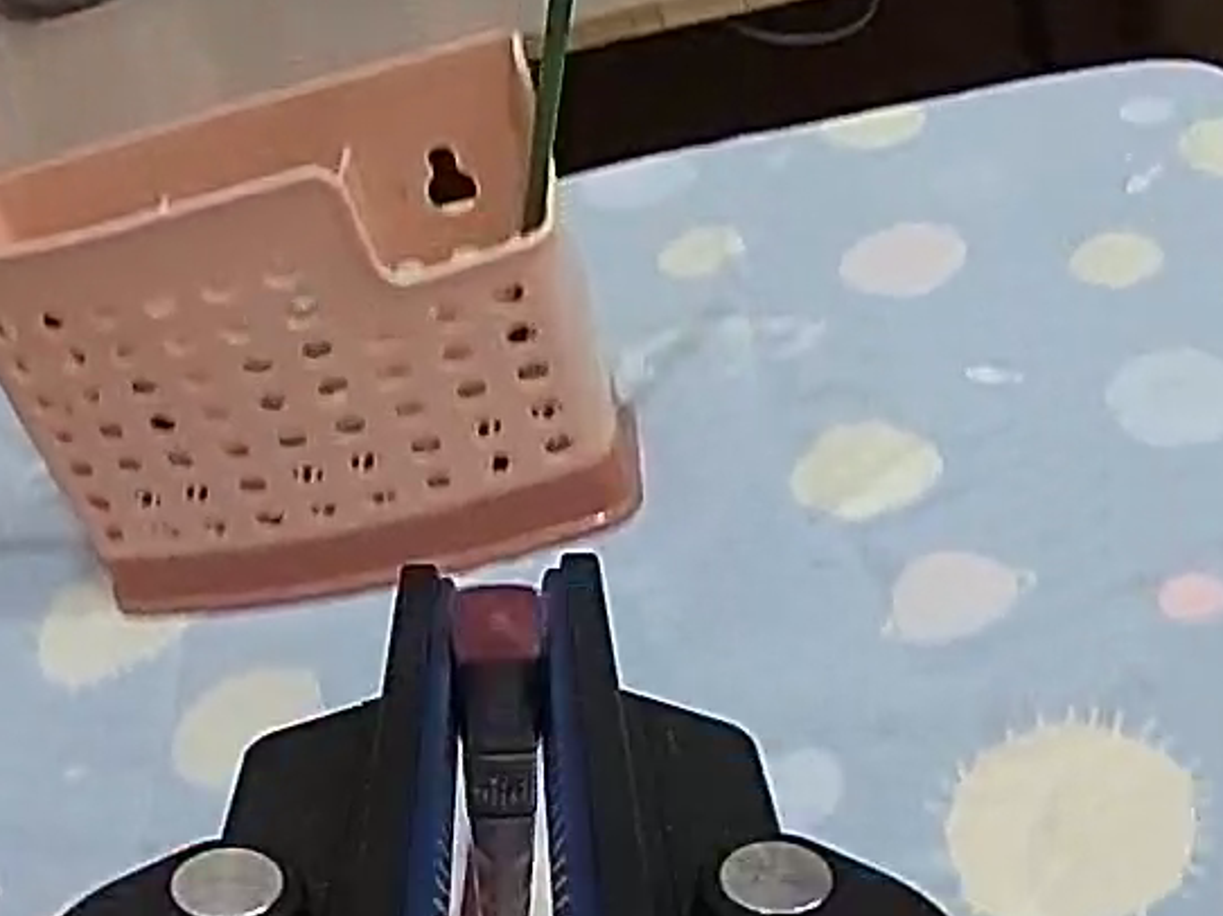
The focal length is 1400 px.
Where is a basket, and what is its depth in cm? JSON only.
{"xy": [276, 344], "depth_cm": 39.5}
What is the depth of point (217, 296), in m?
0.388
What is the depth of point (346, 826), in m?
0.084
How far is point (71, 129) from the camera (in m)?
0.771
